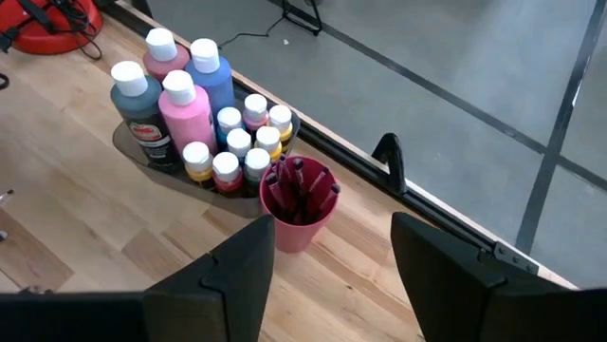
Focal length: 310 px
In a horizontally mirrored copy of this shot, the red cup sits on which side of the white cap @ (129,80), left or right?

left

Were this image turned on its side clockwise, would the white cap @ (129,80) be shown below or above the red cup?

above

Going from the top of the image toward the bottom, which do you get to later: the white cap @ (129,80) or the red cup?

the red cup

